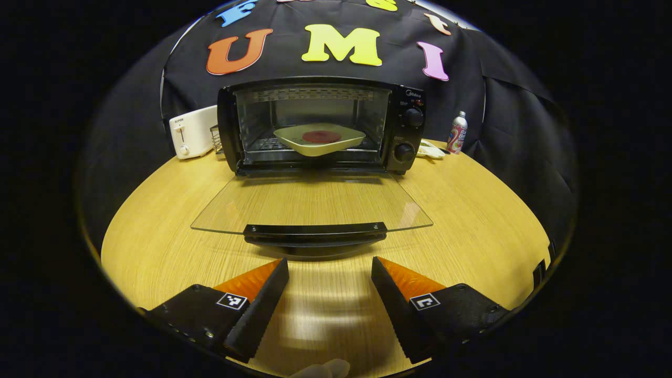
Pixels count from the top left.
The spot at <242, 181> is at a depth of 0.27 metres.
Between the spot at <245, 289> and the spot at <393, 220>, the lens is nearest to the spot at <245, 289>.
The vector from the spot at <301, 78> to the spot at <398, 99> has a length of 0.15 metres.
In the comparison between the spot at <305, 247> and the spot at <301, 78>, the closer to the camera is the spot at <305, 247>.
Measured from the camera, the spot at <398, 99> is 0.20 metres away.
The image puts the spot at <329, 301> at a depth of 0.12 metres.
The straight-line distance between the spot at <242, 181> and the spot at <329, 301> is 0.26 metres.
